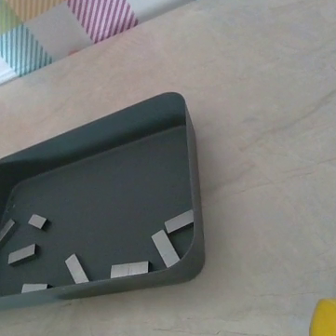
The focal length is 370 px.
What left-right shift would put the TCP in line with the dark grey tray near <100, 130>, in mm? Format: JSON Use signs: + is left.
Answer: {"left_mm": 27}
Along the tool's pointing axis, how far past the tip is the dark grey tray near <100, 130>, in mm? Format: JSON
Answer: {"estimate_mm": 315}
